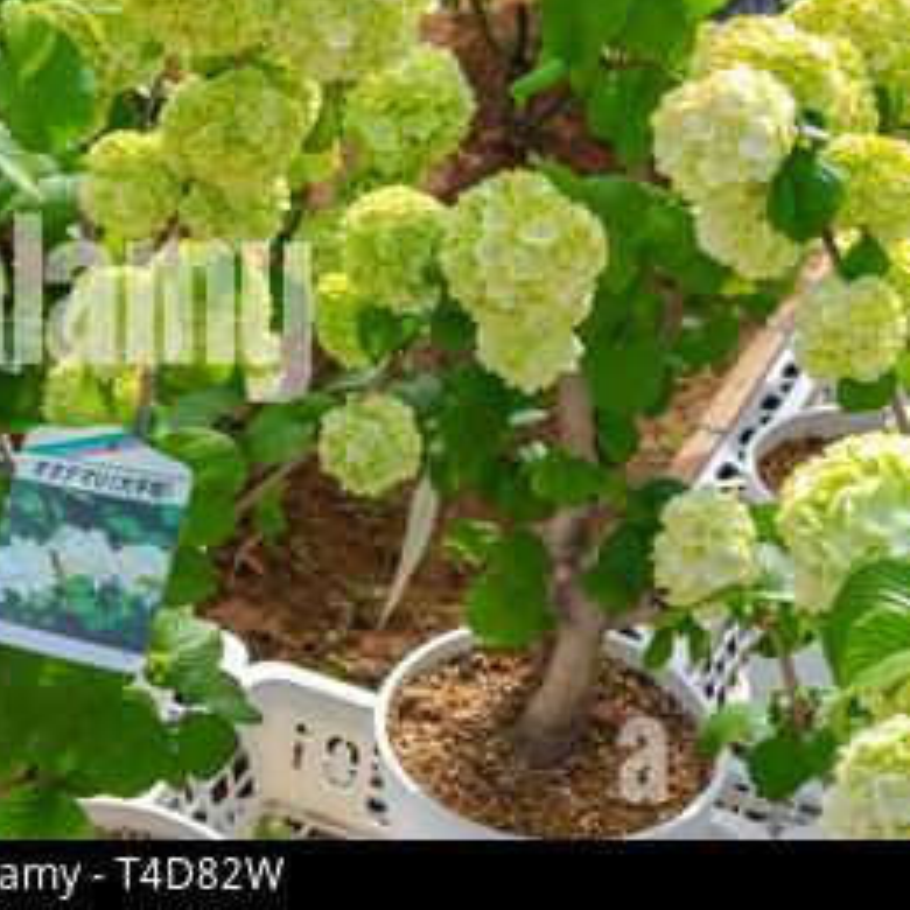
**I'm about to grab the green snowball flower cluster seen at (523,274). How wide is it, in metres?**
I'd put it at 0.110 metres.

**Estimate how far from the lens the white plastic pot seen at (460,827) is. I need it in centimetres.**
It's roughly 191.9 centimetres from the lens.

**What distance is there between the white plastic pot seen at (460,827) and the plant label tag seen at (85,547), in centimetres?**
My estimate is 60.8 centimetres.

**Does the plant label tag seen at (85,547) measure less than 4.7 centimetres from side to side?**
No.

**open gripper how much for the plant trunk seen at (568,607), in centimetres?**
Just about 3.9 centimetres.

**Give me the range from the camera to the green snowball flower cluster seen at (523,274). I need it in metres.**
The depth is 1.415 metres.

